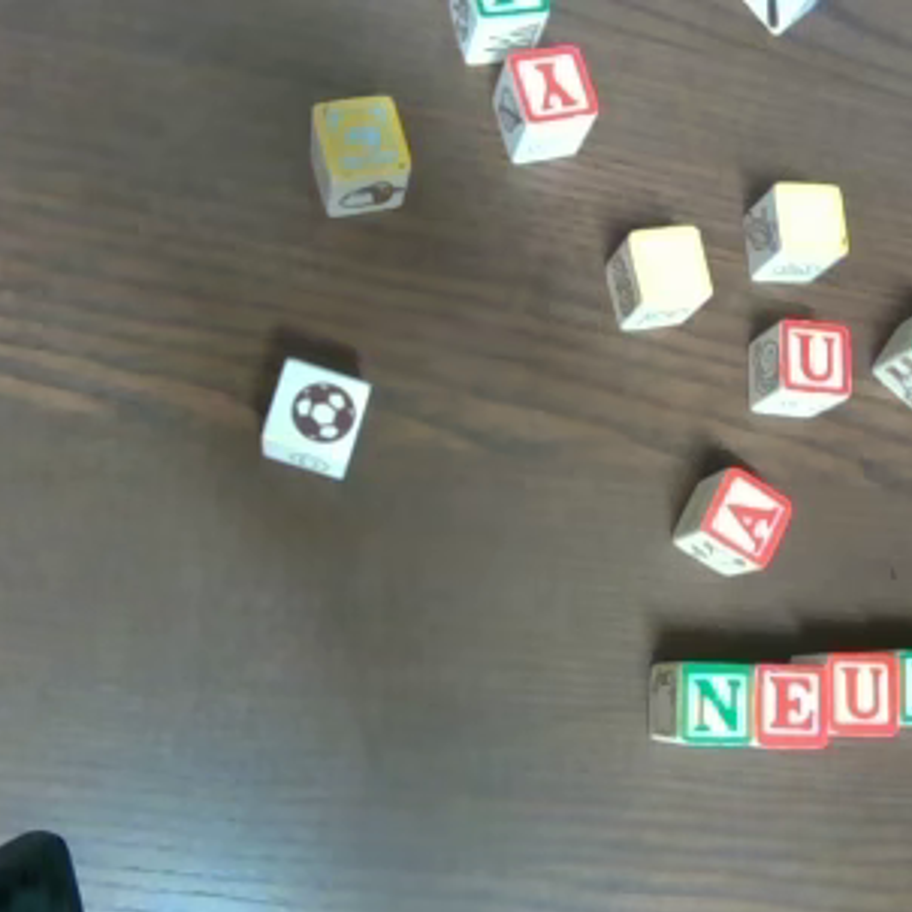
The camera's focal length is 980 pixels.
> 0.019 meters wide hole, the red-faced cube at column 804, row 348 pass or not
No
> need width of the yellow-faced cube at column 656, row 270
I'd estimate 0.037 meters.
